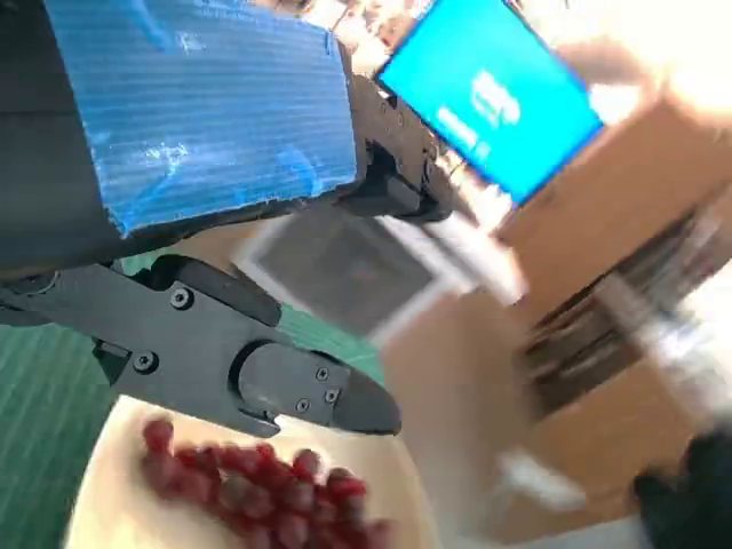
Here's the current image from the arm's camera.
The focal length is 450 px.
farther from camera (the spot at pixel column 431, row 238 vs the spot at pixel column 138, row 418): The spot at pixel column 431, row 238.
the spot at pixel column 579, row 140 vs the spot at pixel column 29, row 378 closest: The spot at pixel column 29, row 378.
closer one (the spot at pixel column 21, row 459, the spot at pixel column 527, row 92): The spot at pixel column 21, row 459.
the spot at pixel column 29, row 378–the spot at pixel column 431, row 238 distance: 108 cm.
